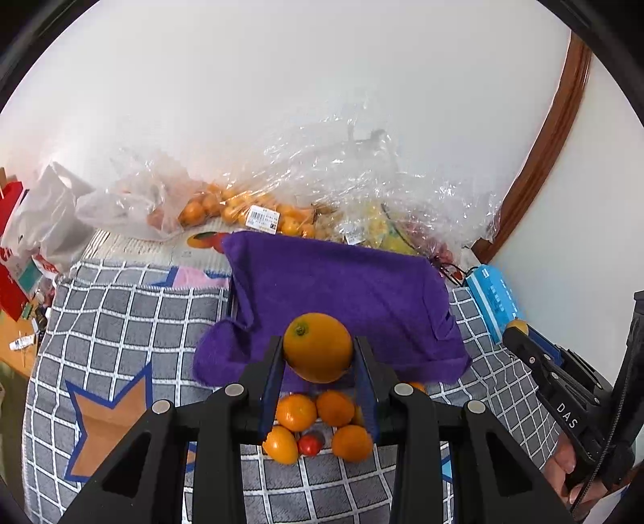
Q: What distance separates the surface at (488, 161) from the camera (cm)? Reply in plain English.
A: The surface at (488, 161) is at a depth of 45 centimeters.
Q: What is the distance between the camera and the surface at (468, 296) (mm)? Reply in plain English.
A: From the viewpoint of this photo, the surface at (468, 296) is 428 millimeters away.
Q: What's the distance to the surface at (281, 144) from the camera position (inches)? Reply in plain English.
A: In this image, the depth of the surface at (281, 144) is roughly 13 inches.
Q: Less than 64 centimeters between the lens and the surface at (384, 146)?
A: Yes
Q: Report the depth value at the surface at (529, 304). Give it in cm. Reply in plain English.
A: The surface at (529, 304) has a depth from the camera of 49 centimeters.
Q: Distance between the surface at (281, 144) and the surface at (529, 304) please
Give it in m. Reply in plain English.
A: In the real scene, the surface at (281, 144) and the surface at (529, 304) are separated by 0.71 meters, point to point.
